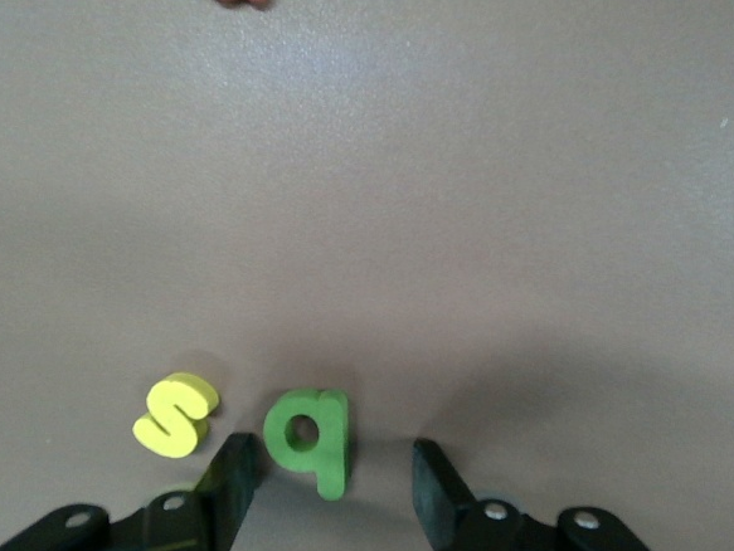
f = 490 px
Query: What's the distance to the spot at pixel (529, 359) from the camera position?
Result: approx. 14.4cm
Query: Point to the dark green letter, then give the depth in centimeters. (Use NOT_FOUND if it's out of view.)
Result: (305, 435), 15.1cm
